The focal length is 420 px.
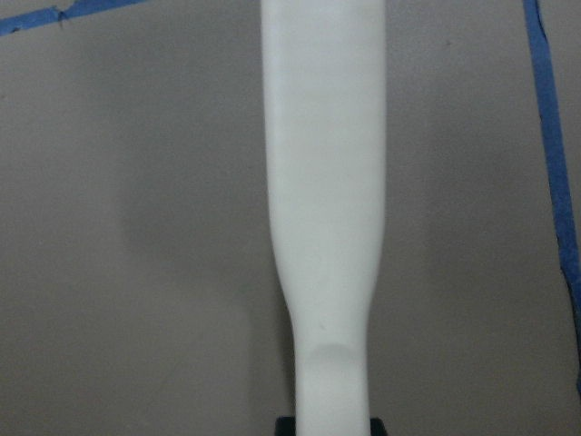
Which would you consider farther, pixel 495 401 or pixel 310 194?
pixel 495 401

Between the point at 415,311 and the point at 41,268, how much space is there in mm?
230

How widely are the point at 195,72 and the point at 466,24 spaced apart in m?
0.154

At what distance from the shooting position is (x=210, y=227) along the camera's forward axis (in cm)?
25.0

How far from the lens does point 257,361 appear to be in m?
0.249

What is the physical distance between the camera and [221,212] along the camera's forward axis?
249 millimetres

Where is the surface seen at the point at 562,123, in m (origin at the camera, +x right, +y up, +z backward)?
(0.145, 0.050, -0.224)

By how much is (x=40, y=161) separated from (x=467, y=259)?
26.2 cm

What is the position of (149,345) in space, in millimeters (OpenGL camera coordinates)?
(-87, -79, -257)

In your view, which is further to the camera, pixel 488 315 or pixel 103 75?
pixel 103 75

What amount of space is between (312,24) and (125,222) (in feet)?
0.622

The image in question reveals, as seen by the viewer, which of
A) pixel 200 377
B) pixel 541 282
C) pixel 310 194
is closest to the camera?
pixel 310 194

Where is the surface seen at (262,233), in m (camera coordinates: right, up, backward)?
(-0.017, -0.010, -0.246)

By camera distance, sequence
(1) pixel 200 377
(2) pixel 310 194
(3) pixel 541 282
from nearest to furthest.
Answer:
1. (2) pixel 310 194
2. (3) pixel 541 282
3. (1) pixel 200 377

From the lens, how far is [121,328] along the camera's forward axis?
0.259m

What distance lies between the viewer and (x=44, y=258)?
0.864 feet

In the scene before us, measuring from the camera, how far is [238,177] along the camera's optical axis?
0.247 m

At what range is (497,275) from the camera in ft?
0.759

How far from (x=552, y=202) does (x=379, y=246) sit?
15.9 cm

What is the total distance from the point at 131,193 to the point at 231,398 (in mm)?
138

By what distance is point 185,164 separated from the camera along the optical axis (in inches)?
9.86

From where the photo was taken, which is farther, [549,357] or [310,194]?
[549,357]

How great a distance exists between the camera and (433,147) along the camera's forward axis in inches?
9.17
